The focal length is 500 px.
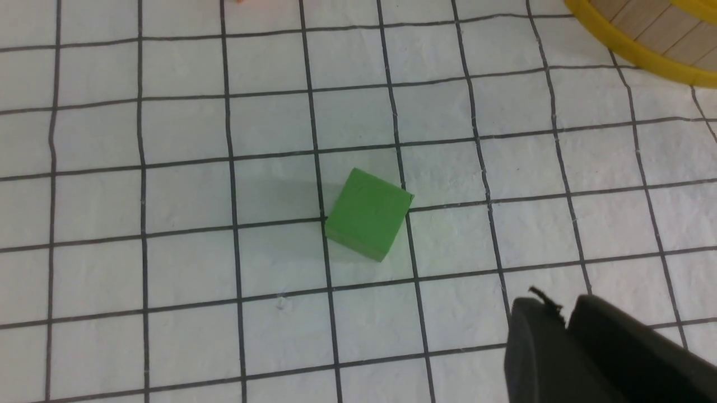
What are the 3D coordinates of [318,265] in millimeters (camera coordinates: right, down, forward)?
(-24, 31, 279)

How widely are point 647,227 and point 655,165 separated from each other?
4.1 cm

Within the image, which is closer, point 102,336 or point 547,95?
point 102,336

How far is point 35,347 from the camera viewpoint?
0.835 ft

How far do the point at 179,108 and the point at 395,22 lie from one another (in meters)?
0.144

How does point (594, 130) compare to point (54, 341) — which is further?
point (594, 130)

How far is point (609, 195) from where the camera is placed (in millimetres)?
308

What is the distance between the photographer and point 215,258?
275 millimetres

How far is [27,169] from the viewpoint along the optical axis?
0.278 m

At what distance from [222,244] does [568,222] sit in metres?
0.200

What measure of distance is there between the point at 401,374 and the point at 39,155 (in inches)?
9.09

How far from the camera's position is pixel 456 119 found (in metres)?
0.311

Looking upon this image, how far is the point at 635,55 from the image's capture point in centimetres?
31.8

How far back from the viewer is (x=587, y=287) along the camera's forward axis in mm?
292

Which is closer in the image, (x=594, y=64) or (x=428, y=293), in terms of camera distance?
(x=428, y=293)

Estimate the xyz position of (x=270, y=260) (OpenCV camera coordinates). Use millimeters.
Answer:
(-51, 29, 277)

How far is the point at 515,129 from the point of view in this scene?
313mm

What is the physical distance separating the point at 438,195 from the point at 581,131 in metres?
0.103

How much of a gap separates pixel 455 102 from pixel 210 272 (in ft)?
0.580

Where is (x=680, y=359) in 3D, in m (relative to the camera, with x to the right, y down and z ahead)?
(0.059, 0.028, 0.095)

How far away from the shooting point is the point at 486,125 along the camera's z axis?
1.022ft
